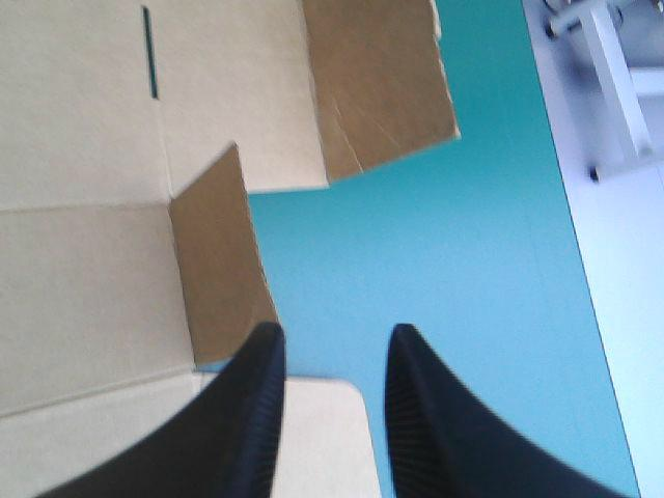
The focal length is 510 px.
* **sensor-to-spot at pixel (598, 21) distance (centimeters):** 93.1
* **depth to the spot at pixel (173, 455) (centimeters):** 6.8
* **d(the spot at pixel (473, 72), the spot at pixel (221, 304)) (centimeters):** 30.0
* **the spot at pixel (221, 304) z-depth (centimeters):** 24.3
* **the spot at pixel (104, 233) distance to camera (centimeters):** 27.1
